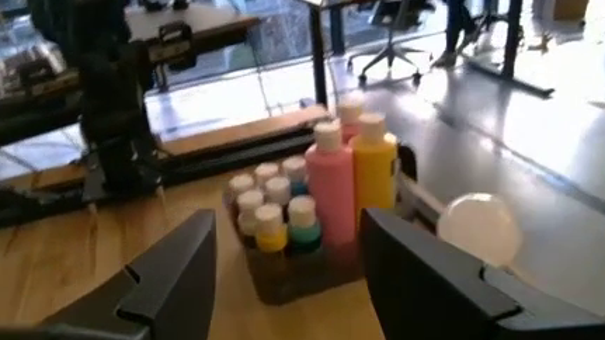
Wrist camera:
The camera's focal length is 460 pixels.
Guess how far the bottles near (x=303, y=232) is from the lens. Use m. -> 0.47 m
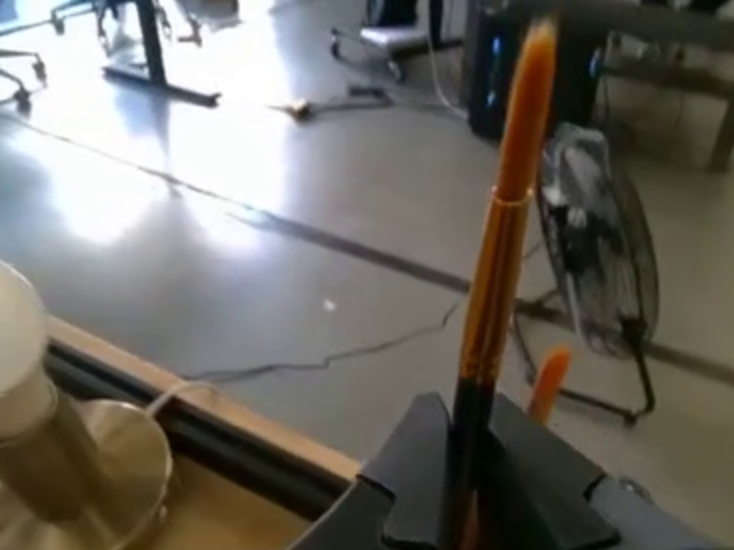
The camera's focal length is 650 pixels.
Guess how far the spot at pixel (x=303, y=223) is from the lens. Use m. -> 2.18 m
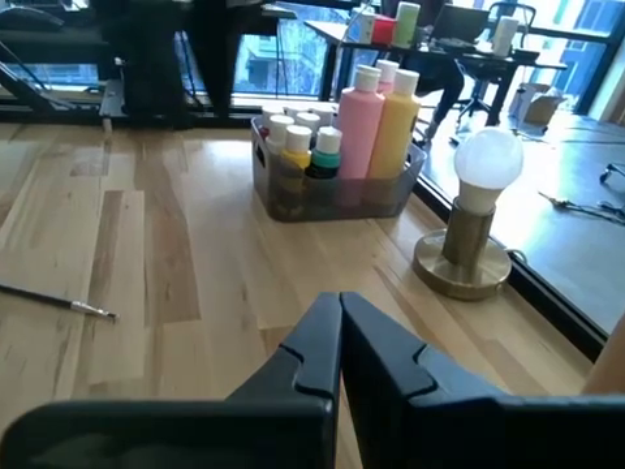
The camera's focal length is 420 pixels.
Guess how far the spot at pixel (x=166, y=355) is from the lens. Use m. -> 0.31 m
